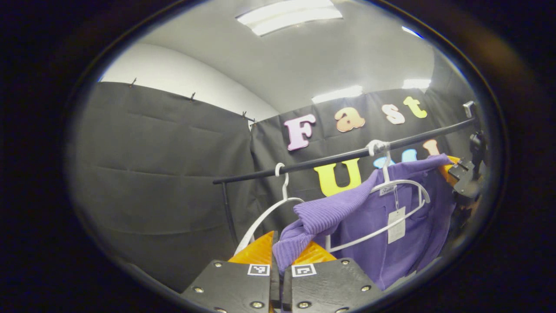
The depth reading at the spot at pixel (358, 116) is 92.2 cm.
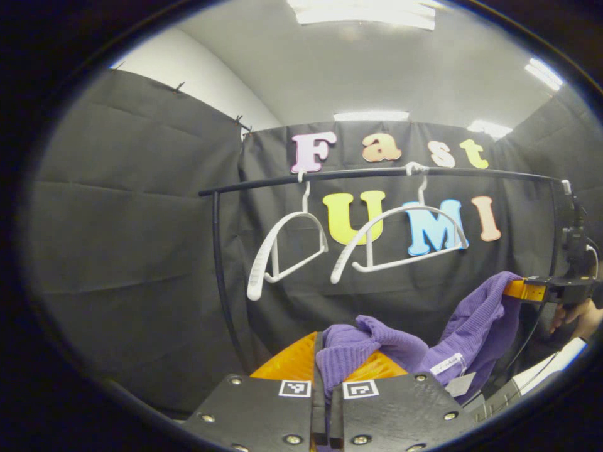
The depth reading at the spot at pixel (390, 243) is 88.7 cm.
